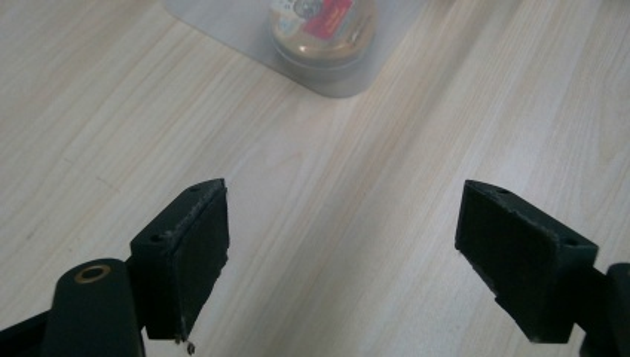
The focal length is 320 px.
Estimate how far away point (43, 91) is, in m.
0.218
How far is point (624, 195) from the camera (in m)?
0.197
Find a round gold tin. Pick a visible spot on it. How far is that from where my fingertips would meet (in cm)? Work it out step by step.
Where the fingertips would meet: pixel (342, 200), depth: about 11.4 cm
Round gold tin: pixel (323, 29), depth: about 20.2 cm
Ahead = object depth - fingertip depth = 20.2 - 11.4 = 8.8 cm
Right of the fingertips: about -0.5 cm
Down from the fingertips: about -10.2 cm
Total distance = sqrt(ahead^2 + right^2 + down^2) = sqrt(8.8^2 + (-0.5)^2 + (-10.2)^2) = 13.5 cm
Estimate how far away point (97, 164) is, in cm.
20.2
